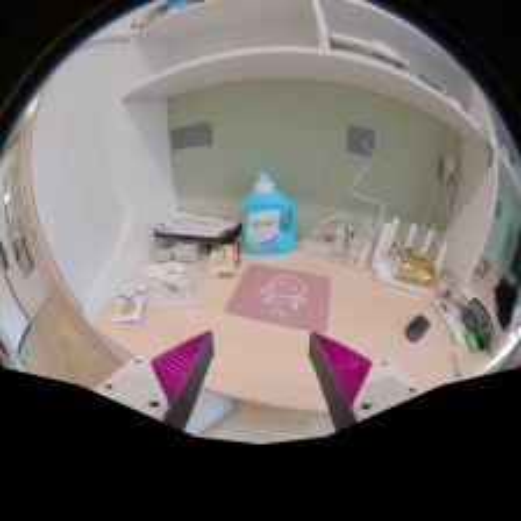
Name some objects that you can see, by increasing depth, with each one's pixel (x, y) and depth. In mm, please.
- black computer mouse: [422, 324]; 403 mm
- white paper: [131, 301]; 499 mm
- gold figurine: [410, 268]; 516 mm
- clear plastic bag: [156, 296]; 526 mm
- pink placemat: [291, 298]; 544 mm
- clear plastic bottle: [361, 240]; 574 mm
- blue detergent bottle: [261, 231]; 650 mm
- white paper: [177, 224]; 727 mm

